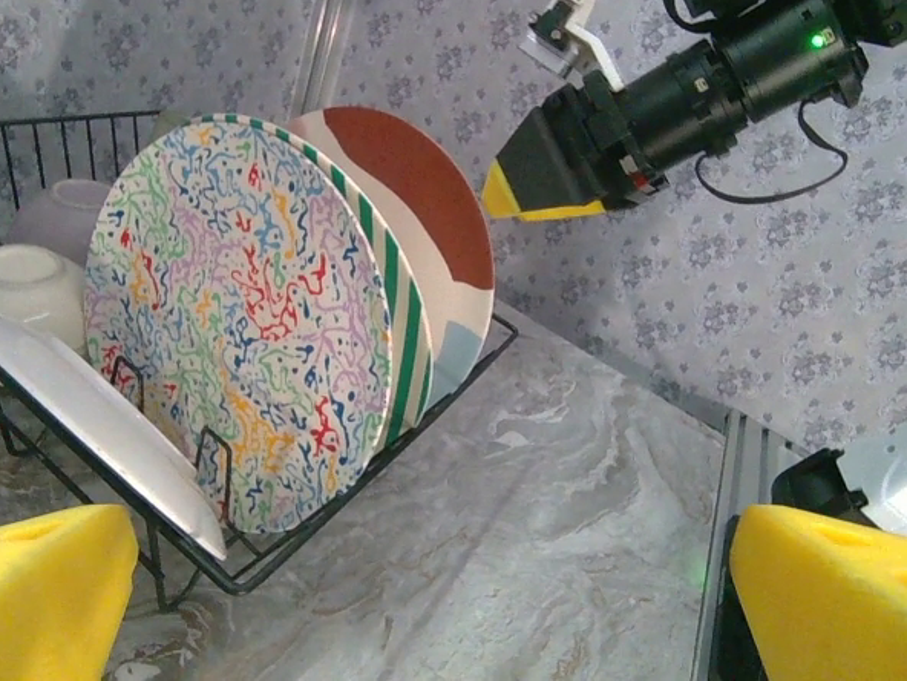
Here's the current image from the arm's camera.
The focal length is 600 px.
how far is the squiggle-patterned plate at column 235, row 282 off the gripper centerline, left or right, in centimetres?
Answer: About 12 centimetres to the left.
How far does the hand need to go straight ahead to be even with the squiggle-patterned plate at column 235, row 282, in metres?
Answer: I'd say 0.27 metres.
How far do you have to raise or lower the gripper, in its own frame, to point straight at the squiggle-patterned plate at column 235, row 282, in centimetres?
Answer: You'd move 7 centimetres down.
